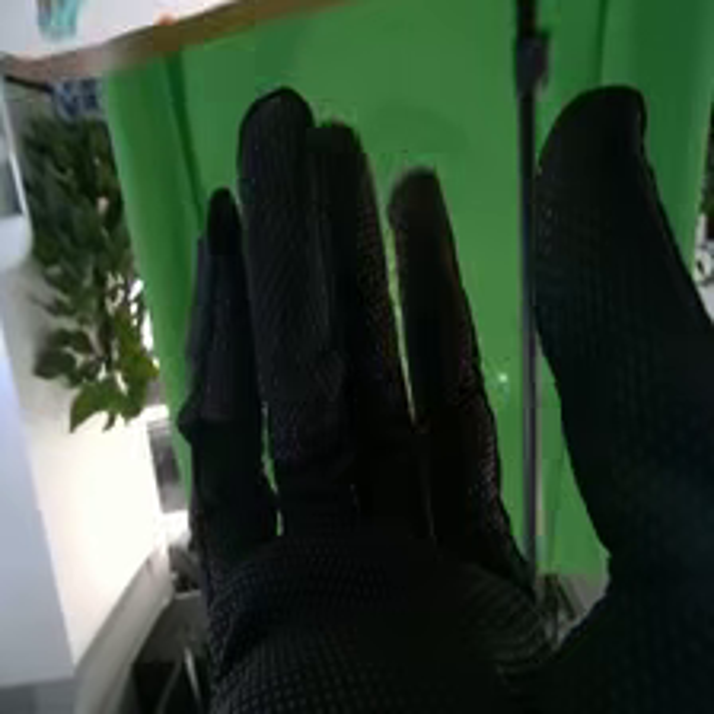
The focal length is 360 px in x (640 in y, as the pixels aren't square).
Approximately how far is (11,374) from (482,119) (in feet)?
9.365

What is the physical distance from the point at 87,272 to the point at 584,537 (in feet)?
10.246

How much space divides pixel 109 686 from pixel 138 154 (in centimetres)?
271.2

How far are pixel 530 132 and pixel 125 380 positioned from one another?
3060 mm

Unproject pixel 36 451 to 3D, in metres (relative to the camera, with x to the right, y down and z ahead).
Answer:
(-2.139, 0.360, 2.358)

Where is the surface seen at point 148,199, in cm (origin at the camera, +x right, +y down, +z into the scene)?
(-71.1, -29.2, 119.8)

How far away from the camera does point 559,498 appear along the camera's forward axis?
4.584ft

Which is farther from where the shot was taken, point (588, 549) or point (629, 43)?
point (588, 549)

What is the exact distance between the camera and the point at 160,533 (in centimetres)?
355.6

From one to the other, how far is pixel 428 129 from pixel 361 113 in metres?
0.220

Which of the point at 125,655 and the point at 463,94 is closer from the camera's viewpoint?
the point at 463,94

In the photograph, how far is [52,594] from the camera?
2427mm

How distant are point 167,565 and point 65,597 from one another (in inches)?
46.64

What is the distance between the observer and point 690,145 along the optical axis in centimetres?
100.5

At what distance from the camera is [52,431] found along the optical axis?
2.482 m

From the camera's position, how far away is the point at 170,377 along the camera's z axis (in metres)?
1.301

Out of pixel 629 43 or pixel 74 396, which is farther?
pixel 74 396

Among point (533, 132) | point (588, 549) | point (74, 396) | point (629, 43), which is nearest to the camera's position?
point (533, 132)

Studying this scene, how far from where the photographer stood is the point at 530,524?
1.459 ft

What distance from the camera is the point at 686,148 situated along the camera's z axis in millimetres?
1011

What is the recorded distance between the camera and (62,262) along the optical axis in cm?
248.6

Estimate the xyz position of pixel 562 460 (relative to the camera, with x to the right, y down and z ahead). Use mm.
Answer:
(771, 228, 1365)

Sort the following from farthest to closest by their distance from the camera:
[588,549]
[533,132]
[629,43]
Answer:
[588,549] > [629,43] > [533,132]
